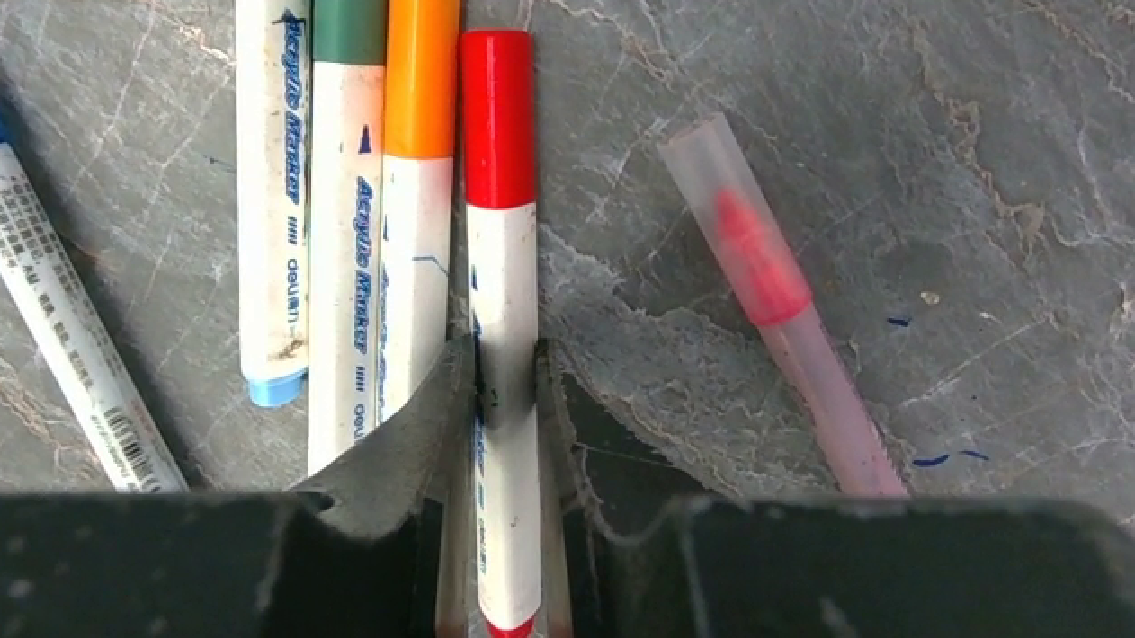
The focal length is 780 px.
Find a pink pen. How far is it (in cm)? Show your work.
Position in the image: (702, 155)
Endpoints: (759, 330), (812, 303)
Apparent size = sqrt((812 - 759)**2 + (330 - 303)**2) = 59 px
Physical size ~ 1.0 cm
Depth = focal length * physical size / apparent size = 780 * 1.0 / 59 = 13.2 cm
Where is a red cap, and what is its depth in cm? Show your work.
Position in the image: (495, 49)
Endpoints: (495, 30), (500, 208)
Apparent size = sqrt((500 - 495)**2 + (208 - 30)**2) = 178 px
Physical size ~ 3.0 cm
Depth = focal length * physical size / apparent size = 780 * 3.0 / 178 = 13.1 cm
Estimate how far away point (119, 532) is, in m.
0.03
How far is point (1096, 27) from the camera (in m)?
0.14
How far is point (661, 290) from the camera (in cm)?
15.0
